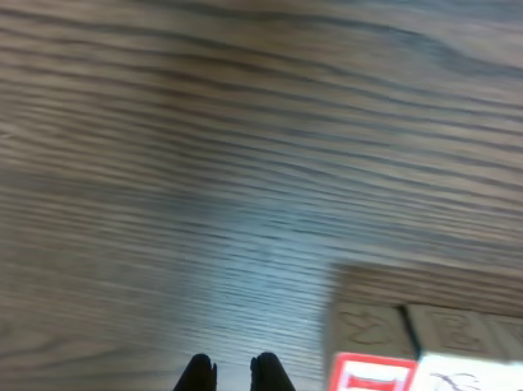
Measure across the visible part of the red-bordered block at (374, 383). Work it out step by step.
Physical size ≈ 2.9 cm
Opposite edges: (332, 377), (409, 388)
Size in the image = √((409 − 332)² + (388 − 377)²) = 78 px
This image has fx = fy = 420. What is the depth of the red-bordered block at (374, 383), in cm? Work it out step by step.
Depth = focal length × physical size / size in the image = 420 × 2.9 / 78 = 15.6 cm
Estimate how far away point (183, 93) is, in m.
0.145
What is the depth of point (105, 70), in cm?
14.5
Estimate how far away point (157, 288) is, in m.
0.189
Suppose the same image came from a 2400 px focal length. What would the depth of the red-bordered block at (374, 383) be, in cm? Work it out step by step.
Depth = focal length × physical size / size in the image = 2400 × 2.9 / 78 = 89.2 cm
